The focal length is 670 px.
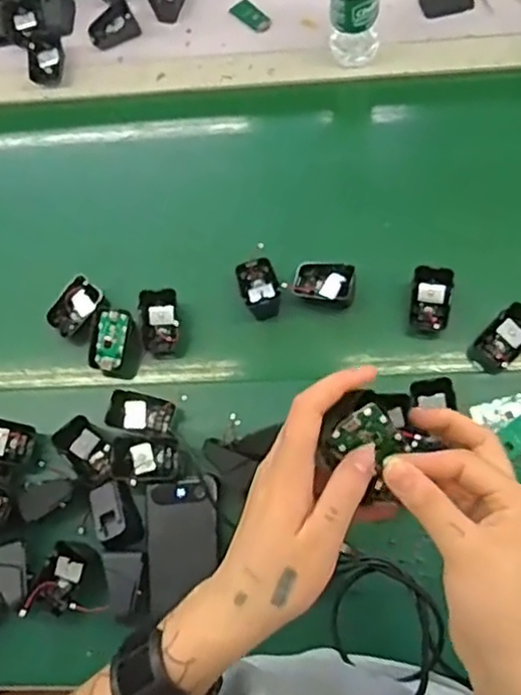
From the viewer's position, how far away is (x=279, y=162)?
0.907 metres

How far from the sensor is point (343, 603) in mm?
616

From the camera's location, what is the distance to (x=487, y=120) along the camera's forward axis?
82.1 centimetres

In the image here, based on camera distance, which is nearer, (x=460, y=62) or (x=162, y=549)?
(x=162, y=549)

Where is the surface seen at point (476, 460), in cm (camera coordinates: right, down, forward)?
(12.0, 6.2, 36.9)

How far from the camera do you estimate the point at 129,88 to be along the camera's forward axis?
90.2cm

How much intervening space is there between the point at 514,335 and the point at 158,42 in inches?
24.14

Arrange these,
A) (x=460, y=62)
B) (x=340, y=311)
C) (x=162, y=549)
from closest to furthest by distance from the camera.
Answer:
(x=162, y=549)
(x=340, y=311)
(x=460, y=62)

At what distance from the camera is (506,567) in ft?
1.090

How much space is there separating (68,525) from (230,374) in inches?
9.03

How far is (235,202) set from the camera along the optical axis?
89.8cm

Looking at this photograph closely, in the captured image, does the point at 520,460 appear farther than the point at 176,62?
No

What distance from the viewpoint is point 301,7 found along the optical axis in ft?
2.983

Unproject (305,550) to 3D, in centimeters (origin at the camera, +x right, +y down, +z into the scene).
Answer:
(2.4, 10.5, 35.0)

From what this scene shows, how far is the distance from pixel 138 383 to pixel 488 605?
19.57 inches

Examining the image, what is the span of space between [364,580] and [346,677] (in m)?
0.158

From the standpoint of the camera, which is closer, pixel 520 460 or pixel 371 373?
pixel 371 373

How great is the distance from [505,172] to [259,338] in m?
0.365

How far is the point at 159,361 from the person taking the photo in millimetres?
777

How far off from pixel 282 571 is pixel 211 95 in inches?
28.73

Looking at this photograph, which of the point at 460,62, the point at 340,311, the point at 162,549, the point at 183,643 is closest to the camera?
the point at 183,643

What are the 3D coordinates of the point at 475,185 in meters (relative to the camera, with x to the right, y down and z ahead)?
(0.268, -0.202, 0.816)

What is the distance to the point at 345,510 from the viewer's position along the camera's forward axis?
1.174 ft
